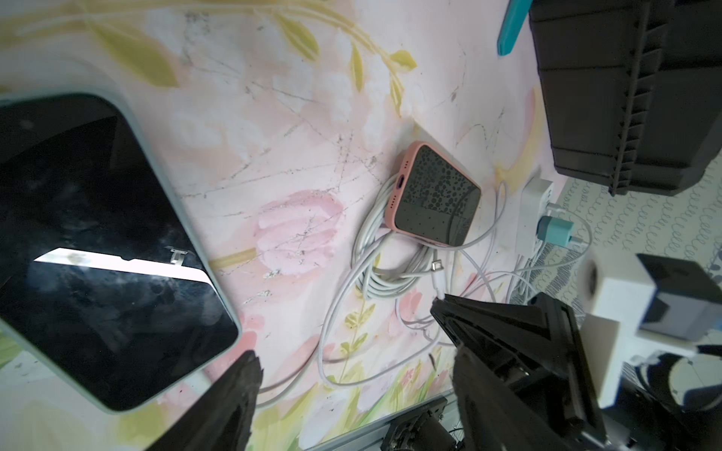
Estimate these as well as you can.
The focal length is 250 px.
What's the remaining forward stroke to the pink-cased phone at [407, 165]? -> 140 millimetres
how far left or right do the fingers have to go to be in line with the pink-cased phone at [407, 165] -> Right: 42 millimetres
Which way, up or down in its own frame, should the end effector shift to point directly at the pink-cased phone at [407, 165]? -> Up
